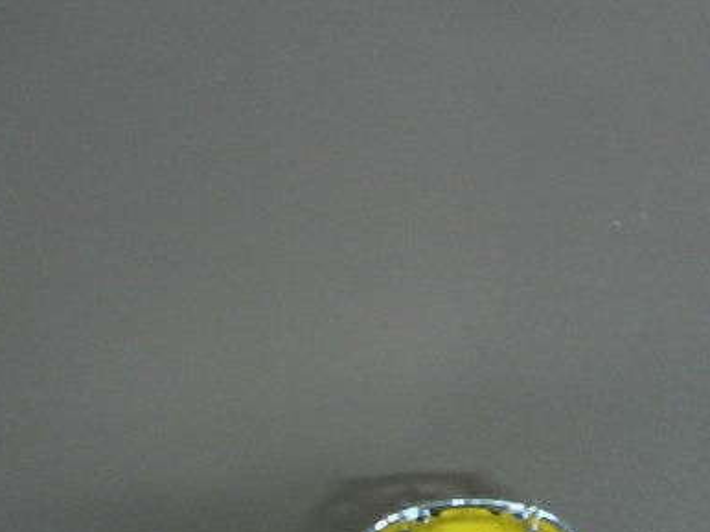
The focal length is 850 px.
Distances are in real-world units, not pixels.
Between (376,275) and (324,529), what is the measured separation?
0.194 ft

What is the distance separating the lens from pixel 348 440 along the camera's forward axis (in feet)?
0.631

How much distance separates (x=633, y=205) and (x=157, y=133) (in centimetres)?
11.3

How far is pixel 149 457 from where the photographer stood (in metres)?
0.193

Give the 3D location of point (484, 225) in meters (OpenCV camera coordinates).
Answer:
(0.031, -0.010, 0.199)

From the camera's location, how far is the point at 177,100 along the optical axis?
0.206 m

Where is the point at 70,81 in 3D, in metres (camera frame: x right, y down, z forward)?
(-0.066, -0.043, 0.207)

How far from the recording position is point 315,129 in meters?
0.204

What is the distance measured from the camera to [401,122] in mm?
205

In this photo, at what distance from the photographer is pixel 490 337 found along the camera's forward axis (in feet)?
0.642

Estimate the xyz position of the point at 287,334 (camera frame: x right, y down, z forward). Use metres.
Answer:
(-0.015, 0.016, 0.196)

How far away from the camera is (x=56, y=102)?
0.207 meters

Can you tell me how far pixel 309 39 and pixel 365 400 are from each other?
87mm

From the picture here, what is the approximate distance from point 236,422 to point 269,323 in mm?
24

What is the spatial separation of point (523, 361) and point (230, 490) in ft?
0.240

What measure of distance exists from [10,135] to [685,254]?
160 mm

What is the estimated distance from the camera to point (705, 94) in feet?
0.667

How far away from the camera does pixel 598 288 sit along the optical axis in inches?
7.74
